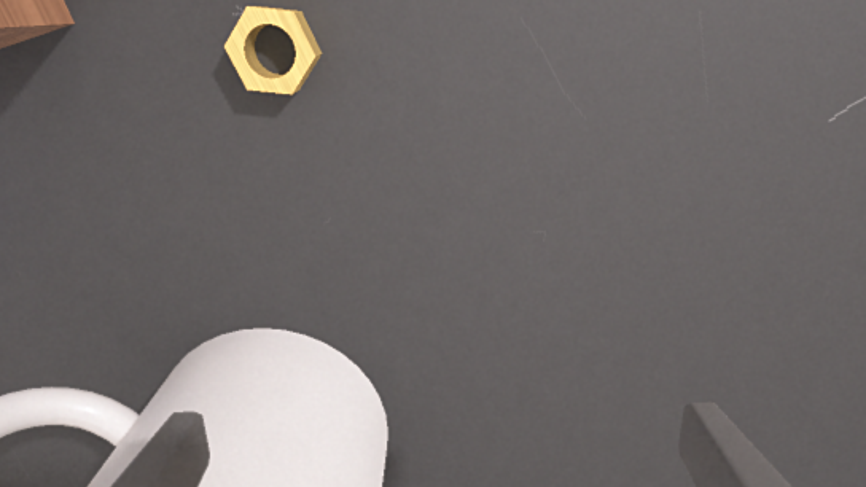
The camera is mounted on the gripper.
How far does the hand need to go straight ahead to be even with the mug in cm? Number only. 3.4
How far does the hand need to go straight ahead to be even with the nut in cm? Number only. 8.4
How far does the hand need to go straight ahead to be even with point column 812, row 312 in cm? Number only. 8.7
How far does the hand need to go straight ahead to be even with point column 7, row 161 in cm? Number only. 9.1
Which way should you move, and how far in each direction, so you point directly at the nut in cm? Number only. Count right and up as positive. -4.7, 5.0
